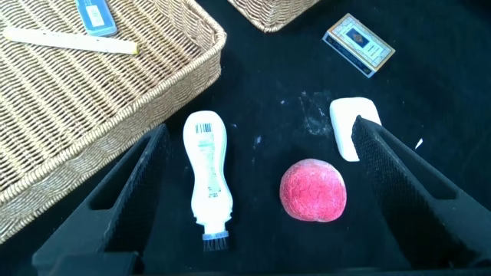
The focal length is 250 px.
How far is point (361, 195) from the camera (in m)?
0.310
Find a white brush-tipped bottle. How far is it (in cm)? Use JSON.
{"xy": [205, 133], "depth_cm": 27.1}
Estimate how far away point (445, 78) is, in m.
0.402
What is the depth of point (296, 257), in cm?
27.3
